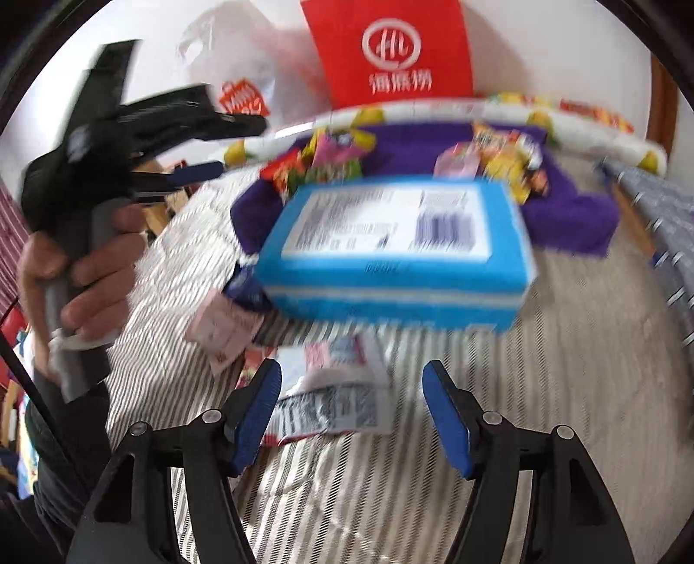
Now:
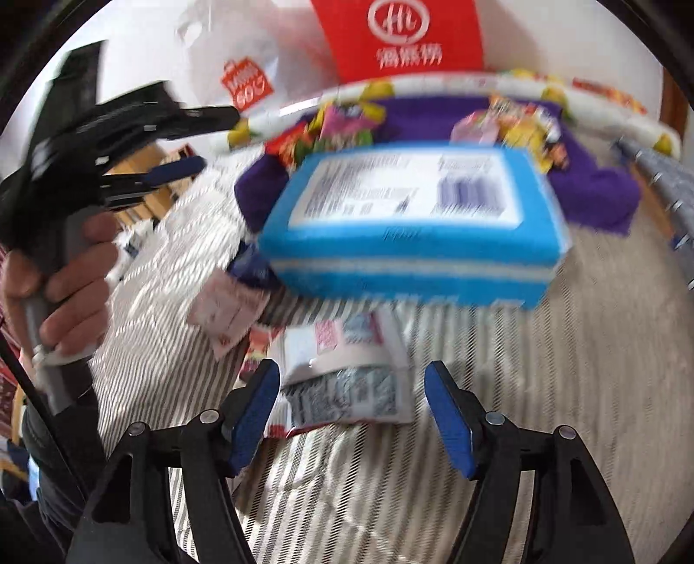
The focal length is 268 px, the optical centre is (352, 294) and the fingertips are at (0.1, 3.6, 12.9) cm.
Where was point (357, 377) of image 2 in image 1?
[341, 393]
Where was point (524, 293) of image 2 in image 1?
[495, 319]
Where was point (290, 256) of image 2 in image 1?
[282, 283]
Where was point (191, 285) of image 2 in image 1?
[187, 303]
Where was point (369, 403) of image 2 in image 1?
[352, 416]
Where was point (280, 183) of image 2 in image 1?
[274, 209]
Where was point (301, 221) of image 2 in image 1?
[292, 253]
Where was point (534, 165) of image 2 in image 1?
[510, 197]
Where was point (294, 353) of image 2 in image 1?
[286, 371]
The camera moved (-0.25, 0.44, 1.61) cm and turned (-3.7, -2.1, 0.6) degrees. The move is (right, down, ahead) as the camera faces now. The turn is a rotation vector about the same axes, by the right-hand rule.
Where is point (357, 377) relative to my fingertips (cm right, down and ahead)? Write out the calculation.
Same point in image 1: (341, 393)
Lens distortion: small
Corrected for the turn = (341, 393) rotated by (3.7, 2.1, -0.6) degrees = (352, 374)
Disparity in x = 352 - 357 = -5 px, too small to triangulate
Estimated depth ~ 11.6 cm
Right of the camera = (x - centre x) * depth / focal length = (357 - 352) * 11.6 / 268 = 0.2 cm
Down from the camera = (y - centre y) * depth / focal length = (377 - 294) * 11.6 / 268 = 3.6 cm
From the fingertips = (right, down, depth) - fingertips = (0.2, 3.6, 11.6) - (0.1, 3.6, 12.9) = (0.1, 0.0, -1.3) cm
If I closed now, would that point be between the fingertips? yes
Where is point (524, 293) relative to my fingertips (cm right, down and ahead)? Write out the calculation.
Same point in image 1: (495, 319)
Lens distortion: too large to triangulate
Estimated depth ~ 11.9 cm
Right of the camera ~ 9.0 cm
Down from the camera ~ 0.0 cm
From the fingertips = (right, down, depth) - fingertips = (9.0, 0.0, 11.9) - (0.1, 3.6, 12.9) = (8.9, -3.6, -1.0) cm
If I closed now, would that point be between the fingertips? no
